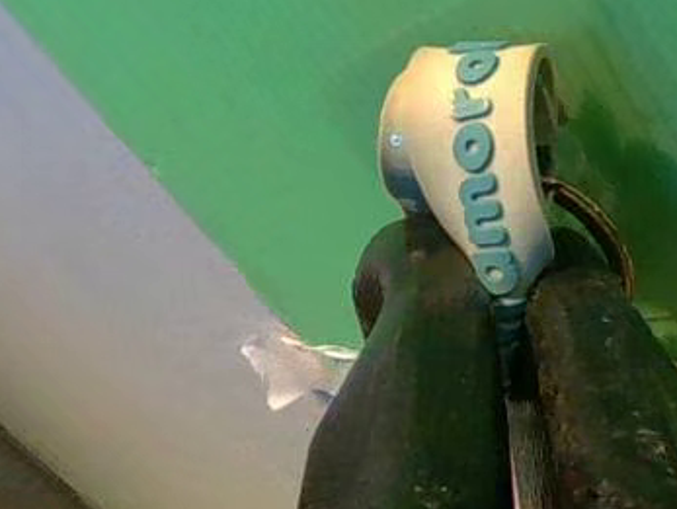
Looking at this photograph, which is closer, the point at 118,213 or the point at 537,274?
the point at 537,274

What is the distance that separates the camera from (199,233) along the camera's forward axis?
8.06 inches

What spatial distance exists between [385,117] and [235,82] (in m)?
0.050

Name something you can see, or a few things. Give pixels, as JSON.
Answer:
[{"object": "metal key ring", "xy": [586, 225]}]

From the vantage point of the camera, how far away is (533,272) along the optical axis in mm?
81

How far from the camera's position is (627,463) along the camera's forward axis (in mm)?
59

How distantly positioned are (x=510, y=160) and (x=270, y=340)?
15.9 cm

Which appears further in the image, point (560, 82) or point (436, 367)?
point (560, 82)

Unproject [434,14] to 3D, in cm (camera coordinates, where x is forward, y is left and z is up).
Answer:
(9.3, -1.1, 2.9)

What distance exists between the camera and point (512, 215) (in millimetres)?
81

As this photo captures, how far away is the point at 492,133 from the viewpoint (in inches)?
3.16

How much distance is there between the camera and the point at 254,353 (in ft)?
0.793

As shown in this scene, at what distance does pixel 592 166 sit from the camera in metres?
0.095

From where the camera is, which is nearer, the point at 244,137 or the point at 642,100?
the point at 642,100

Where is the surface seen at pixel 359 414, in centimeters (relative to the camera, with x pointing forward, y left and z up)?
(6.6, -0.2, -1.3)

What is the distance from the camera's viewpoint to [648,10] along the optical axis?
0.076 meters
